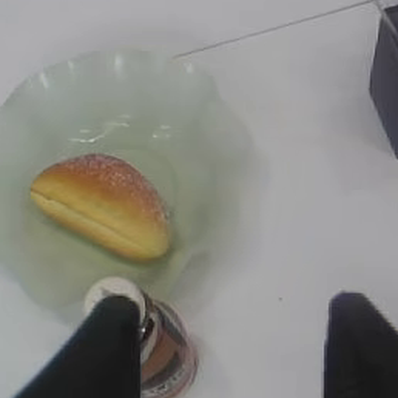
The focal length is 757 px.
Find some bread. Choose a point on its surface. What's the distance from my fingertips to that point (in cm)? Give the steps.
Where the fingertips would meet: at (231, 348), depth ~ 12.0 cm
Bread: at (100, 206), depth ~ 54.8 cm
Forward = object depth - fingertip depth = 54.8 - 12.0 = 42.8 cm
Right of the fingertips ~ -8.6 cm
Down from the fingertips ~ 0.9 cm
Total distance = sqrt(forward**2 + right**2 + down**2) = sqrt(42.8**2 + (-8.6)**2 + 0.9**2) = 43.7 cm
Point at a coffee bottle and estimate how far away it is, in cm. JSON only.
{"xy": [166, 361], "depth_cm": 46.2}
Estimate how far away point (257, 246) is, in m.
0.588
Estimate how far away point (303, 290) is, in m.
0.568
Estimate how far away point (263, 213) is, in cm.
60.0
